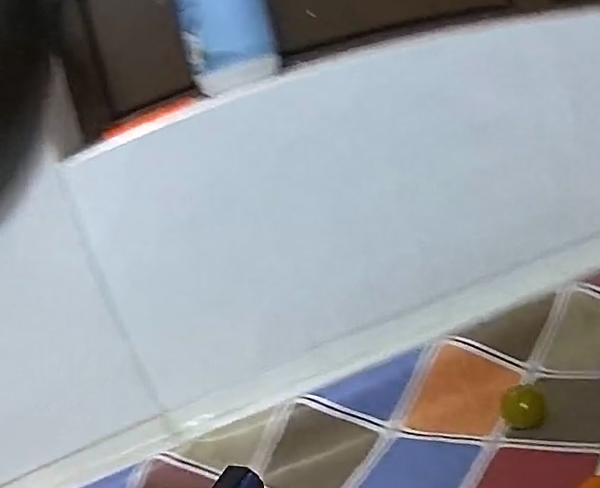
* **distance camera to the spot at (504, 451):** 306 millimetres.
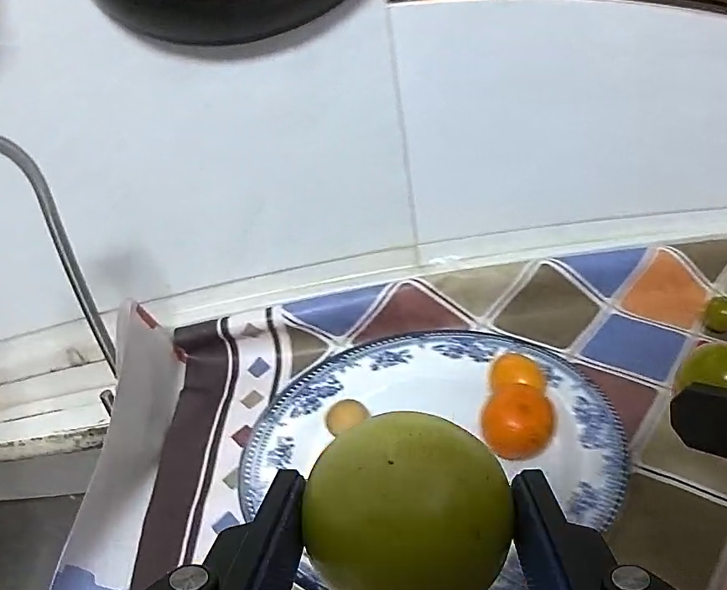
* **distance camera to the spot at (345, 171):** 366 millimetres.
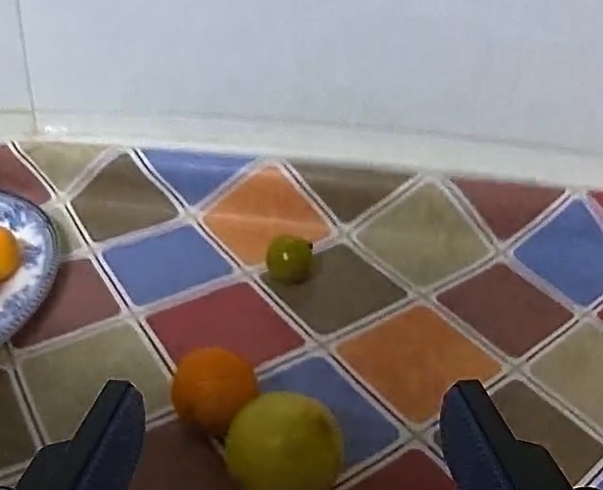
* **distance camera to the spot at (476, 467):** 93 millimetres.
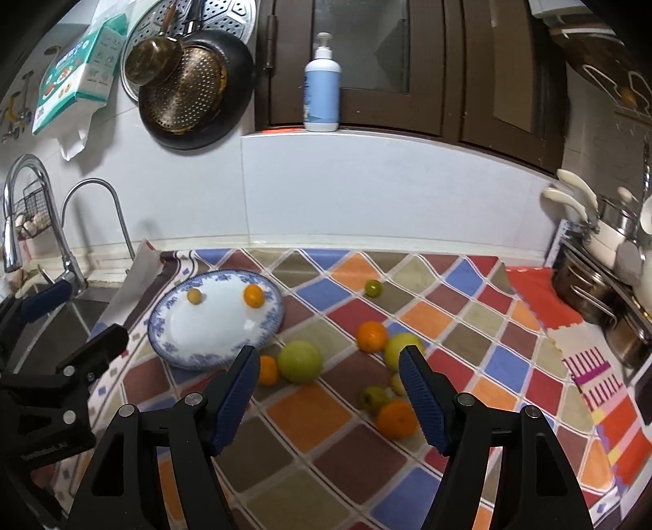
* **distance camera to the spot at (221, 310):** 362 millimetres.
